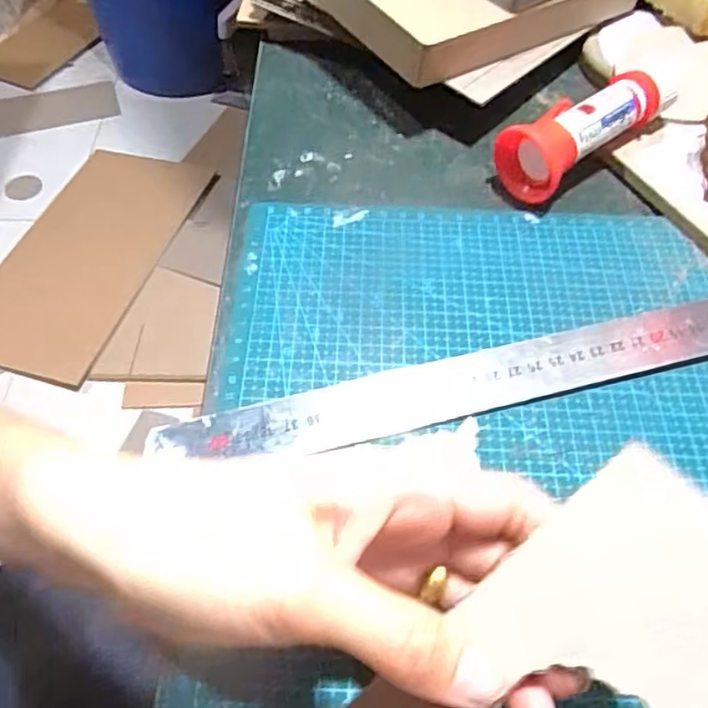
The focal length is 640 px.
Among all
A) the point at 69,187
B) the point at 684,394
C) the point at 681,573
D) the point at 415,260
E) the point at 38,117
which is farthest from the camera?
the point at 38,117

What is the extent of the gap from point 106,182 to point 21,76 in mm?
546

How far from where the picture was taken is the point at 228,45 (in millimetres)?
1506

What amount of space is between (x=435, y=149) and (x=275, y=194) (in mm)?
98

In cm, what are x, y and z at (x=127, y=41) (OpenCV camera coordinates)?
(-56.5, -78.0, 160.4)

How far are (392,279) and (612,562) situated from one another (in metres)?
0.18

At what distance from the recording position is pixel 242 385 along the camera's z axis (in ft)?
0.91

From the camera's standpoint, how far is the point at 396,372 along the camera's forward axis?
0.922ft

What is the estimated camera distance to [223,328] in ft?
0.97

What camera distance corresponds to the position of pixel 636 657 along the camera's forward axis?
0.507 ft

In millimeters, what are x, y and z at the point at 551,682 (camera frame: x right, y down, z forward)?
(51, 85, 167)

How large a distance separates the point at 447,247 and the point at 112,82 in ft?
5.44

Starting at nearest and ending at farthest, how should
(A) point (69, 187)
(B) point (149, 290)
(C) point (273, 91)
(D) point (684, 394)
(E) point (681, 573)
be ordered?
1. (E) point (681, 573)
2. (D) point (684, 394)
3. (C) point (273, 91)
4. (B) point (149, 290)
5. (A) point (69, 187)

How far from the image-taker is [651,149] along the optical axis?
364 millimetres

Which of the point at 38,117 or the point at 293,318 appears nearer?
the point at 293,318

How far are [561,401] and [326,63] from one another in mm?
273

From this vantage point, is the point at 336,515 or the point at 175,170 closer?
the point at 336,515

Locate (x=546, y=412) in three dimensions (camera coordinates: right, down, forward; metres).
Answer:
(0.082, 0.025, 0.273)

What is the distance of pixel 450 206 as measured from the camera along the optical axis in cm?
34.2

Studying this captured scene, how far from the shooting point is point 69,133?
1.58m

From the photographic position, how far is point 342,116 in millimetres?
388

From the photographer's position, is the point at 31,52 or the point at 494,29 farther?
the point at 31,52

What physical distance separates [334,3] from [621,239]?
0.21 m
